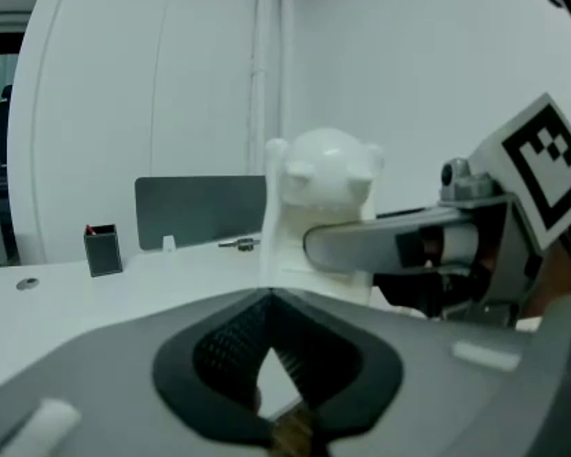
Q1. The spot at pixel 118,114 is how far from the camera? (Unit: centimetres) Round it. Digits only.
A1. 54

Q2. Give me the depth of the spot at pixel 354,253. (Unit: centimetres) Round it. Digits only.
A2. 12

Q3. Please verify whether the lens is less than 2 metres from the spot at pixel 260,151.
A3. yes

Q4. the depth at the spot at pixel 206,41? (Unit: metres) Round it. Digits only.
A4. 0.67

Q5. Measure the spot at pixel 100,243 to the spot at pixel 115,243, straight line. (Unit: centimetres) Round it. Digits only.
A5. 4

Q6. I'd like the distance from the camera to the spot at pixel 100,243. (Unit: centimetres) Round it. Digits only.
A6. 41

